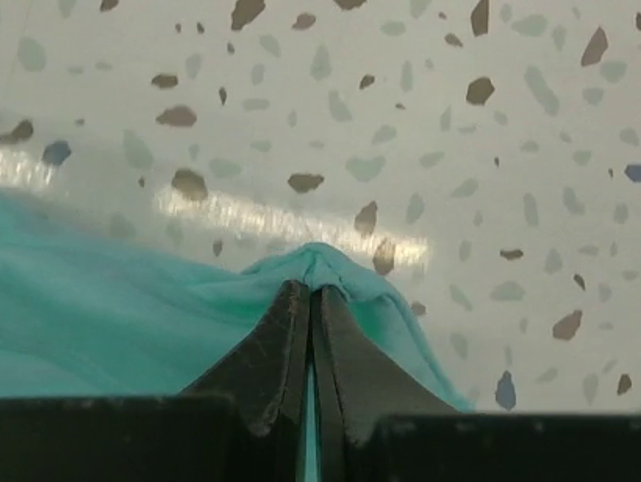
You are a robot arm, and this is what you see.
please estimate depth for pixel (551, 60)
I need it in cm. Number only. 36.2
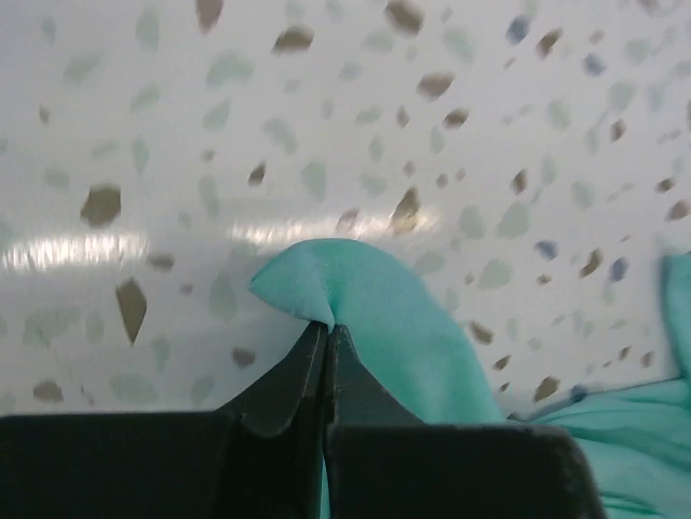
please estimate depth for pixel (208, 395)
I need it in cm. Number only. 19.0
